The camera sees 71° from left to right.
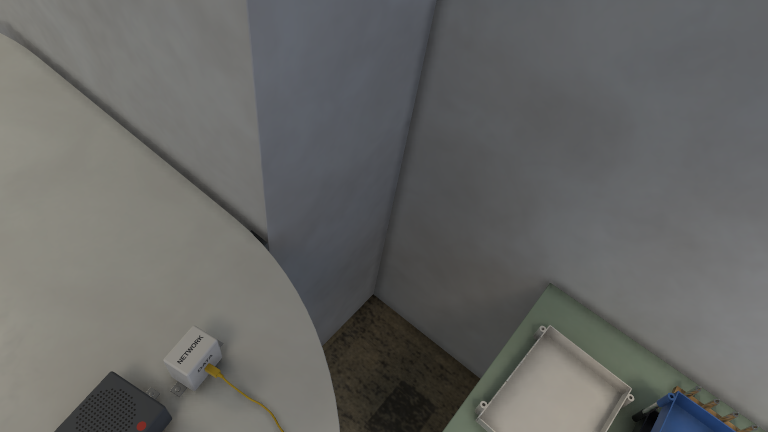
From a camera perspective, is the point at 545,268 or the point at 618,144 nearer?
the point at 618,144

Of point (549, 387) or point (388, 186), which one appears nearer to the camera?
point (549, 387)

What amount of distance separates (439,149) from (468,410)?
71.7cm

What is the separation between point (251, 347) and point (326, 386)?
6.95 inches

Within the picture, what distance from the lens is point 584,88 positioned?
115.3cm

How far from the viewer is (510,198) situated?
149.3 centimetres

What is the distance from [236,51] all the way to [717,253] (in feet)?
3.556

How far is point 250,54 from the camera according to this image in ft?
2.844

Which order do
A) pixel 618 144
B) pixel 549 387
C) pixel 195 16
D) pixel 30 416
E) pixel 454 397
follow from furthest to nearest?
pixel 454 397 → pixel 549 387 → pixel 618 144 → pixel 30 416 → pixel 195 16

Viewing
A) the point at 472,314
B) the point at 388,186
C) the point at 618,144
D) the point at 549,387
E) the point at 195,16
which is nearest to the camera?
the point at 195,16

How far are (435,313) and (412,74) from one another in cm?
107.4

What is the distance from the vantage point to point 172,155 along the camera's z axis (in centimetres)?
136.7

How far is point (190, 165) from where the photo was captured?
1.327 m

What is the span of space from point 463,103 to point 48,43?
3.768 ft

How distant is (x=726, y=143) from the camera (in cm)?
103.0

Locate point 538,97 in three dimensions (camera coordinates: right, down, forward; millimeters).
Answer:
(358, -275, 1241)

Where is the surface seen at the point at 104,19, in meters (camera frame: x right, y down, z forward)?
(-0.599, -0.421, 1.147)

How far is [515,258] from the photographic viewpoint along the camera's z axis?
1630 millimetres

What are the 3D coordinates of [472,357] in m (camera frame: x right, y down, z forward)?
(0.357, 0.571, 2.160)

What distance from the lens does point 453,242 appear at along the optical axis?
1785 mm

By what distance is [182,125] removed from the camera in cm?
121.3

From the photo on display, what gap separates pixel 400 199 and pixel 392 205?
62 mm

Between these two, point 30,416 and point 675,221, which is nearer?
point 30,416
